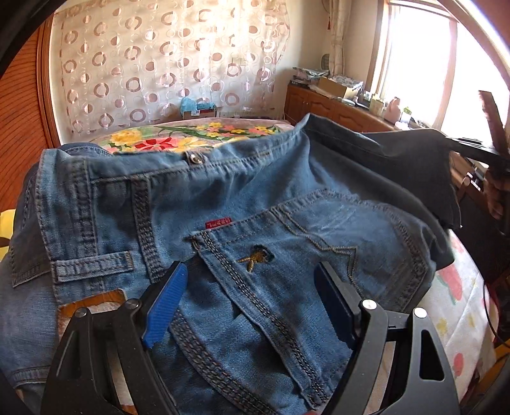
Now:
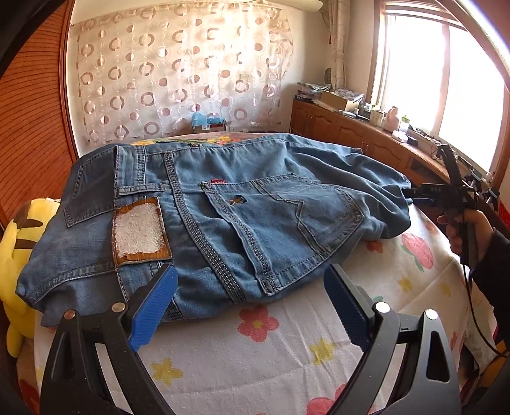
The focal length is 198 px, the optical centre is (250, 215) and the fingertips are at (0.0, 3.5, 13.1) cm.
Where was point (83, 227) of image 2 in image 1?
[28, 294]
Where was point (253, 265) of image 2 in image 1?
[298, 382]
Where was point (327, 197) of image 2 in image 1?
[382, 233]
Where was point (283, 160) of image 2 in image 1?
[308, 166]
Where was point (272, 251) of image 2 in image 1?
[321, 351]
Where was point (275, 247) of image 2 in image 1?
[325, 341]
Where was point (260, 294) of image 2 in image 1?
[306, 410]
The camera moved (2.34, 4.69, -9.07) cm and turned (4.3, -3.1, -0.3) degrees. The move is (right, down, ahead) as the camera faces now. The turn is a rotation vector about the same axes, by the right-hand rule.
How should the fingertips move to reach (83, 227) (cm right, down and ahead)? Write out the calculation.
Same point in image 1: (28, 294)
Lens distortion: too large to triangulate
Estimated depth ≈ 14.7 cm
Right of the camera ≈ -16.9 cm
Down from the camera ≈ 1.2 cm
From the fingertips = (right, down, depth) − fingertips = (-16.9, 1.2, 14.7) − (0.0, 3.5, 13.1) = (-16.9, -2.3, 1.6) cm
Would closing now pinch that exact spot? no
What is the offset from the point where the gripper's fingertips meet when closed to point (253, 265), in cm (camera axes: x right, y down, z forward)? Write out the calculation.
Same point in image 1: (298, 382)
Lens distortion: too large to triangulate
Estimated depth ≈ 15.2 cm
Right of the camera = (x − centre x) × depth / focal length = (253 − 250) × 15.2 / 198 = 0.2 cm
Down from the camera = (y − centre y) × depth / focal length = (265 − 215) × 15.2 / 198 = 3.8 cm
From the fingertips = (right, down, depth) − fingertips = (0.2, 3.8, 15.2) − (0.0, 3.5, 13.1) = (0.2, 0.3, 2.1) cm
Would closing now pinch that exact spot? no
